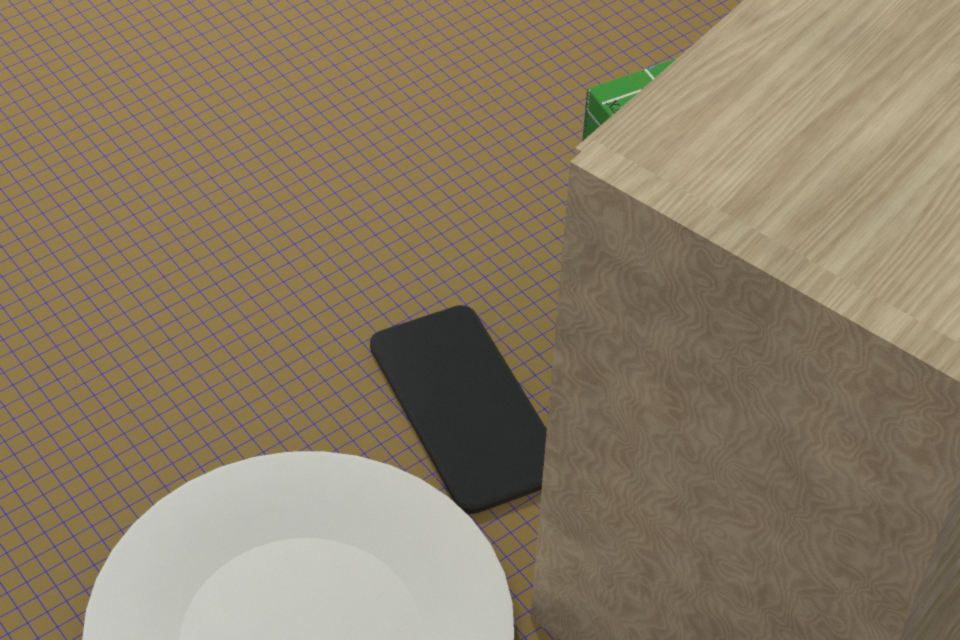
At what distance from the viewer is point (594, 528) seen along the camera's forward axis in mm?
904

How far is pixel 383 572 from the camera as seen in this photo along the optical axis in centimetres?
101.7

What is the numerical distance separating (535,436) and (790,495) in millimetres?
310

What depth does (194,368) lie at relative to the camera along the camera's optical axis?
43.87 inches

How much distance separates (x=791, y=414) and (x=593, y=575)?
0.215 m

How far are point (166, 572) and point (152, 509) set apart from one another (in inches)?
1.48

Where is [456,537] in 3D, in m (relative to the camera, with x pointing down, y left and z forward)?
(0.120, 0.013, 1.018)

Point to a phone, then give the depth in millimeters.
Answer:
[464,407], 1089 millimeters

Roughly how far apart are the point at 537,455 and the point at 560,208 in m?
0.211

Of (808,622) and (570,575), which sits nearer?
(808,622)

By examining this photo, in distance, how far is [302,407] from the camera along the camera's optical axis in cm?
109.7

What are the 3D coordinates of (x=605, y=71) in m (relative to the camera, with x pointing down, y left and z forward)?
(-0.176, -0.089, 1.303)

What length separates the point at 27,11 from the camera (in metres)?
1.330

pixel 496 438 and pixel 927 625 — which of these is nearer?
pixel 927 625

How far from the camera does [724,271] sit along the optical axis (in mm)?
723

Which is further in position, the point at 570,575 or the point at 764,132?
the point at 570,575

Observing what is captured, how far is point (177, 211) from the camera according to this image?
1201 mm

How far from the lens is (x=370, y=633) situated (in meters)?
0.991
